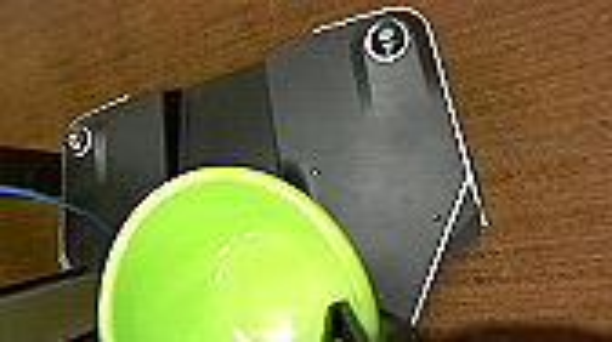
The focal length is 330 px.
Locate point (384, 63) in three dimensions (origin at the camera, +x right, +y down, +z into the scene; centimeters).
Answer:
(10.2, -13.9, 42.4)

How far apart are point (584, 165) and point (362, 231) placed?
0.417 m

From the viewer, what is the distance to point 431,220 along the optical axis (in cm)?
37.4

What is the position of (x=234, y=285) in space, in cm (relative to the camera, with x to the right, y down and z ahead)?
(-3.5, 5.7, 16.2)

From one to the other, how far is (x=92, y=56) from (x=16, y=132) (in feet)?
1.135

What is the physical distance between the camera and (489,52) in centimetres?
57.6

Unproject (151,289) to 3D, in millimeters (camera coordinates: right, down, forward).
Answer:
(-70, 54, 150)

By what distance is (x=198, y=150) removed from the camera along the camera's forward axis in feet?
1.820

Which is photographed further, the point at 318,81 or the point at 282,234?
the point at 318,81

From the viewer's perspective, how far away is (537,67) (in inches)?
22.33

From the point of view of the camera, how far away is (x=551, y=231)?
0.556 metres

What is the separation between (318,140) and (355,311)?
336 millimetres

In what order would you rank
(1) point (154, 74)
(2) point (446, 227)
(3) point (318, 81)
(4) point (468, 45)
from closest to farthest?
(2) point (446, 227) < (3) point (318, 81) < (4) point (468, 45) < (1) point (154, 74)

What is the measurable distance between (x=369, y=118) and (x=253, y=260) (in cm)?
30.2

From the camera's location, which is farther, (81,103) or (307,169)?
(81,103)

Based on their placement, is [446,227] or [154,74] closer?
[446,227]

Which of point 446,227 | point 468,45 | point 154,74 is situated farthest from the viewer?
point 154,74

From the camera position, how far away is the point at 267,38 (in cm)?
70.8

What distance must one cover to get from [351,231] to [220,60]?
56.0cm

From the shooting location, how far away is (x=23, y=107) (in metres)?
0.968

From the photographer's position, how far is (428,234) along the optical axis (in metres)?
0.371

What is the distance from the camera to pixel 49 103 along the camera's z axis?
0.934 m

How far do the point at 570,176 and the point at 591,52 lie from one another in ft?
0.677
